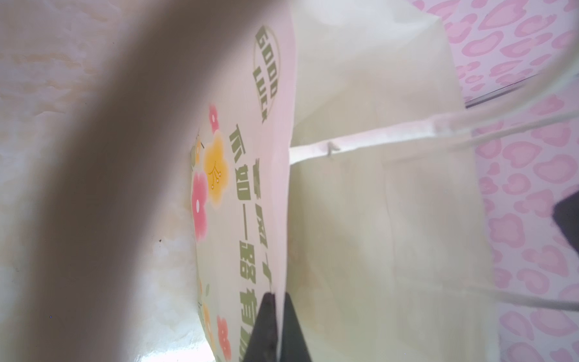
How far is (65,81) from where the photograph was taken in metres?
0.231

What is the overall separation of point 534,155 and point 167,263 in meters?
0.963

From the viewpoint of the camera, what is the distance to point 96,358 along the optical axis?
217mm

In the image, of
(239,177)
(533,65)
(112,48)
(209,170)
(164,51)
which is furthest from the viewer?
(533,65)

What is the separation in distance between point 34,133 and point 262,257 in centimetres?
29.2

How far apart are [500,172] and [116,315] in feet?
3.286

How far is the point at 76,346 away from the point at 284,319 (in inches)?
11.04

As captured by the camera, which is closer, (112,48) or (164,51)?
(112,48)

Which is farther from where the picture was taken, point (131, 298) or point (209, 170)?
point (131, 298)

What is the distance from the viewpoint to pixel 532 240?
25.31 inches

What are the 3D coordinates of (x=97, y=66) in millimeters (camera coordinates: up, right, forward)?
(129, -233, 247)

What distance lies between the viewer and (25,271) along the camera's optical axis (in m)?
0.198

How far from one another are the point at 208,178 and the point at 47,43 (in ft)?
0.814

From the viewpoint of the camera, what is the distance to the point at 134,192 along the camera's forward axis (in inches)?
9.92

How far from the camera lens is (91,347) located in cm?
21.6

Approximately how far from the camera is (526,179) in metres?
0.674

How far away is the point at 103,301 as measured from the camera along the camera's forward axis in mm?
225

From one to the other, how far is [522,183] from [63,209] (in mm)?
1033

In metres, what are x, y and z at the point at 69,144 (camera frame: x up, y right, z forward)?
(0.038, -0.245, 0.226)

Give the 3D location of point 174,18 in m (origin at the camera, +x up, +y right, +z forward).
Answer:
(0.218, -0.166, 0.301)

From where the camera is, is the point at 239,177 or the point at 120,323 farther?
the point at 120,323

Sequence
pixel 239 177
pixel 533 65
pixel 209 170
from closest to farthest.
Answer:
1. pixel 239 177
2. pixel 209 170
3. pixel 533 65

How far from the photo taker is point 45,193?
0.212 meters
